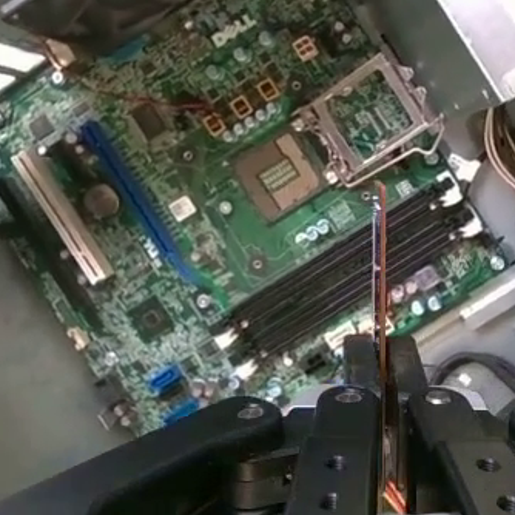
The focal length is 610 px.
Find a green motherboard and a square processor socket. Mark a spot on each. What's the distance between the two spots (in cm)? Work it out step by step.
Green motherboard: pixel (207, 198), depth ≈ 35.4 cm
Square processor socket: pixel (279, 175), depth ≈ 35.1 cm
Offset across the image ≈ 4.4 cm
Depth offset = 35.4 - 35.1 = 0.3 cm
Distance = √(offset across the image² + depth offset²) = √(4.4² + 0.3²) = 4.4 cm
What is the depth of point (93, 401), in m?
0.349
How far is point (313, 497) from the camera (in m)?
0.081
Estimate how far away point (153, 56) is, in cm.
35.0
